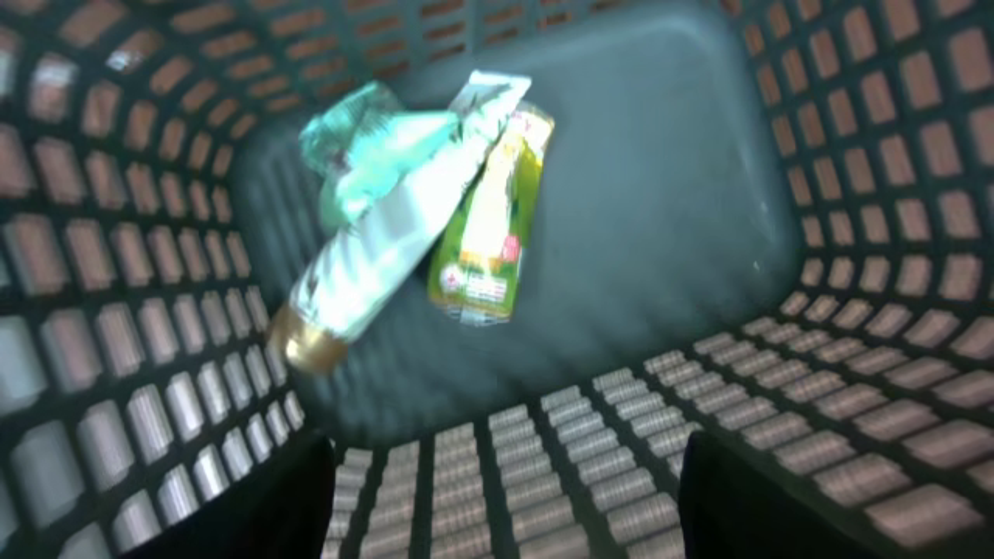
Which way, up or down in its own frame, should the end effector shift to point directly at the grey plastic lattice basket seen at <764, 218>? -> Move down.
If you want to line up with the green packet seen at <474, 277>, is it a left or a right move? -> left
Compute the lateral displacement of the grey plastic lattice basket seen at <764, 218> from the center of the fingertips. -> Close to 0.190 meters to the right.
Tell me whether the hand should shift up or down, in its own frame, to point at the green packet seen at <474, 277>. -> The gripper should go down.
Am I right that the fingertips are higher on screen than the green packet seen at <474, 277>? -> No.
